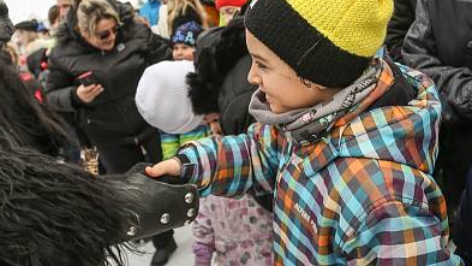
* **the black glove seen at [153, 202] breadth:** 108 mm
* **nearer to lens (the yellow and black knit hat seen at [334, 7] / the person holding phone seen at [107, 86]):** the yellow and black knit hat
